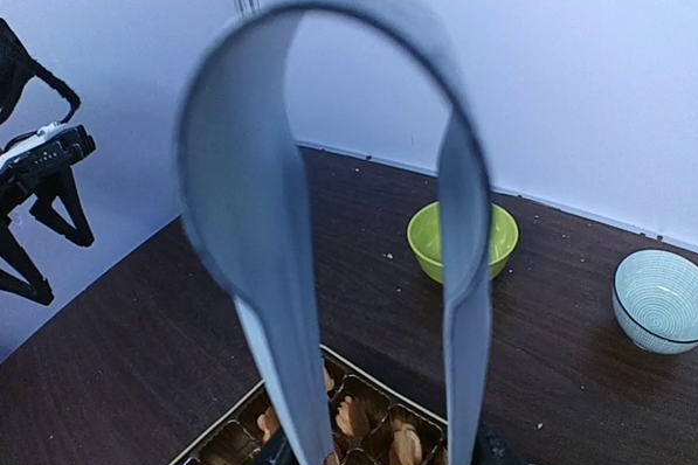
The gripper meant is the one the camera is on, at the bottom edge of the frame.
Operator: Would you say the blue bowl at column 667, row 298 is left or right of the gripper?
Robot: right
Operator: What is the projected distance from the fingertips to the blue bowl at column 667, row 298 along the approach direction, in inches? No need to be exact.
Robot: 8 inches
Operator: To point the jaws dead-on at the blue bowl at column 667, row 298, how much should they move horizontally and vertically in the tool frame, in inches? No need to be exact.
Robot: right: 11 inches, then down: 4 inches
